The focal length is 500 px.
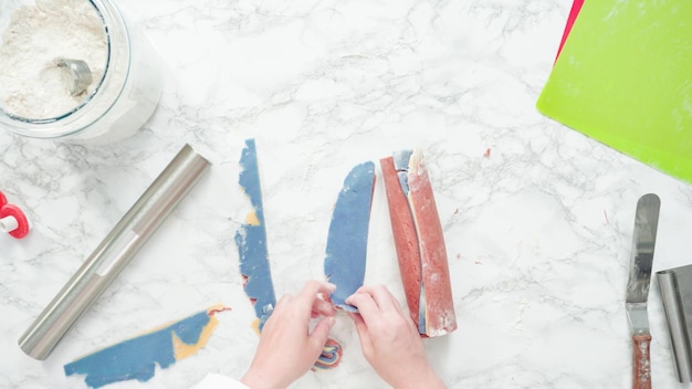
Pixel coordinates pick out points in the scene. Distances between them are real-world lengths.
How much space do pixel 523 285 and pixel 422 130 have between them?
0.32m

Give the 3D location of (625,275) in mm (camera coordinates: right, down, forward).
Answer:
(477, 139, 847)

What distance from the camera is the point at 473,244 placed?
33.4 inches

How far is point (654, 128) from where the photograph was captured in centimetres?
82

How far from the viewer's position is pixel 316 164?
849 millimetres

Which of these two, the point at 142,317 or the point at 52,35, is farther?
the point at 142,317

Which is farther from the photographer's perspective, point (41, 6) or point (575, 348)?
point (575, 348)

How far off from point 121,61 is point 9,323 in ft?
1.72

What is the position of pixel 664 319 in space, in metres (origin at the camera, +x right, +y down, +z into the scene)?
(0.54, 0.21, 0.84)

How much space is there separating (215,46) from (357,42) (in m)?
0.24

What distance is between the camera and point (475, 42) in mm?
835

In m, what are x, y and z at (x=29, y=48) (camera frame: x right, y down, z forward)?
(-0.46, -0.21, 0.72)

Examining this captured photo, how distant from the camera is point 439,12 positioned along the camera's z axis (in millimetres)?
833

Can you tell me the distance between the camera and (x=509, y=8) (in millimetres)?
831

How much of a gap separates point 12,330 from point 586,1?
1130mm

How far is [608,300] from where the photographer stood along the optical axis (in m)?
0.85

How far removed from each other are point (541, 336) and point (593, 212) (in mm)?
230

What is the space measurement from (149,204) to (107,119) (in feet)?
0.51

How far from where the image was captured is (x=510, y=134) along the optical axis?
843 millimetres

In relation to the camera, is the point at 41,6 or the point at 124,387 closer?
the point at 41,6

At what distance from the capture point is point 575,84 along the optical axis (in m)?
0.83
